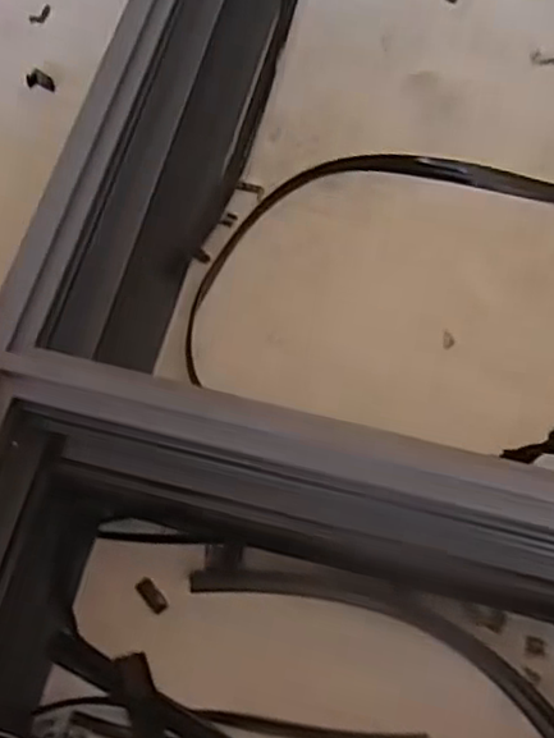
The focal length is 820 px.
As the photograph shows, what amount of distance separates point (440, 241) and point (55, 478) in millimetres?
495

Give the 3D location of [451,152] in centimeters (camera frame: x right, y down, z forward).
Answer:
(19.0, -23.7, 91.6)

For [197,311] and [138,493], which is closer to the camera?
[138,493]

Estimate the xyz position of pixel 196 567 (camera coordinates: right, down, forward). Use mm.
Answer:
(-68, 167, 678)

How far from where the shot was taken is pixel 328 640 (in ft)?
2.202

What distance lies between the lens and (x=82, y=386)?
55.4 centimetres

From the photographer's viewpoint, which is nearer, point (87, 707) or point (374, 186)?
point (87, 707)

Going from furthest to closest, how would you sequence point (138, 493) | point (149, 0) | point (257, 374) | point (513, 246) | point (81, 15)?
point (81, 15)
point (513, 246)
point (257, 374)
point (149, 0)
point (138, 493)

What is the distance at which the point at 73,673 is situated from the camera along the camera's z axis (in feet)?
2.075

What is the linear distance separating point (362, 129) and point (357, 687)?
58.6cm

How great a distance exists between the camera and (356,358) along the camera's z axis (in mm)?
791

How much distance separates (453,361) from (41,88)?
21.35 inches

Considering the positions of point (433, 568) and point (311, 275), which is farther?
point (311, 275)

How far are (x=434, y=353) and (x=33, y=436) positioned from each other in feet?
1.357

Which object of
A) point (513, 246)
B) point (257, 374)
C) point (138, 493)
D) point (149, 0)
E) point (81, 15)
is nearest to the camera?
point (138, 493)

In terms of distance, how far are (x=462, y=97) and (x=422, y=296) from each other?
0.901 ft

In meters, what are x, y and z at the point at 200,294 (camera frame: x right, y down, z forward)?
(-0.075, -0.072, 0.789)

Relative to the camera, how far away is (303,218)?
33.91 inches

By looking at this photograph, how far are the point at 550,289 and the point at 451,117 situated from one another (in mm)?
240

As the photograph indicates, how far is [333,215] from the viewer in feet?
2.850

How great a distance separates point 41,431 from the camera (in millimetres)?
542

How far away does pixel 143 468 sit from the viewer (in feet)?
1.961

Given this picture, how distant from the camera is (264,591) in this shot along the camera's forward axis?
679mm
